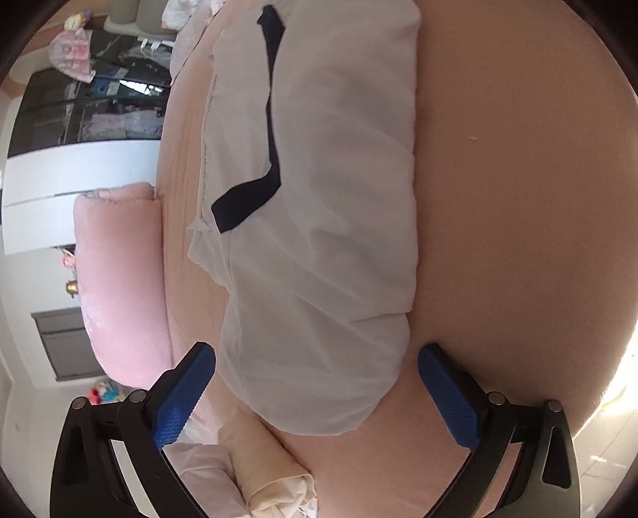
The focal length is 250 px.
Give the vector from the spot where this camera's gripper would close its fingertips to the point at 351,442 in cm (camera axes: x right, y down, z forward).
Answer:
(2.4, 7.7, 0.3)

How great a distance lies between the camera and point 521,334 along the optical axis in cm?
6.2

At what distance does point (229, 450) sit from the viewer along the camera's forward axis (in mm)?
192

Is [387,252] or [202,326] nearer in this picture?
[387,252]

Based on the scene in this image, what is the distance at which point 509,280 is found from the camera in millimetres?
66

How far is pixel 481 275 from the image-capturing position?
0.074 m

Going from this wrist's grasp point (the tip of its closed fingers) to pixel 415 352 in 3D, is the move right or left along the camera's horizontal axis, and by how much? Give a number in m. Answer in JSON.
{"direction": "right", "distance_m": 0.044}

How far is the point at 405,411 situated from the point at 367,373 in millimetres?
34

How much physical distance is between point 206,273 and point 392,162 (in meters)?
0.304

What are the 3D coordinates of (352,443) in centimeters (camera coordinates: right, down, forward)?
(2.4, 11.2, 13.3)

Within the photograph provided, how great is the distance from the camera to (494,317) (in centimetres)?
7.1

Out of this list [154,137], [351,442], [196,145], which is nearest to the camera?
[351,442]

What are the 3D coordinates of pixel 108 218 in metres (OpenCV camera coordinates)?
(-0.662, -0.176, 0.563)

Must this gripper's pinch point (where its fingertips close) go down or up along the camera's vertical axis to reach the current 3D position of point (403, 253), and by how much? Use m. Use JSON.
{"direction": "up", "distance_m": 0.042}

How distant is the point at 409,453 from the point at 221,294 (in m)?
0.254

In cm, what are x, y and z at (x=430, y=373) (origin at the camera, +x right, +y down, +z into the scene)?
(4.5, 3.9, 8.4)

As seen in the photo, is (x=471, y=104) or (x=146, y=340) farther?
(x=146, y=340)

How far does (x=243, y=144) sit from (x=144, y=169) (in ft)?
6.317

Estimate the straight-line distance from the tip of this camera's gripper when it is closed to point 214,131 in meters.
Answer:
0.305

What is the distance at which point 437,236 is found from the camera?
0.283 ft

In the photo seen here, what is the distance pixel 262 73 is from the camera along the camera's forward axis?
172 millimetres

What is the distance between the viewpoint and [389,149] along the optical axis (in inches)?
3.02

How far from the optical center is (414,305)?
0.319ft

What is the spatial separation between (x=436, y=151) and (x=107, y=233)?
0.869 metres

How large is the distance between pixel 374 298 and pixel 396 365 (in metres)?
0.035

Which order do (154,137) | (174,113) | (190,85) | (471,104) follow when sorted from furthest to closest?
(154,137)
(174,113)
(190,85)
(471,104)

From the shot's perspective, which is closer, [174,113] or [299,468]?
[299,468]
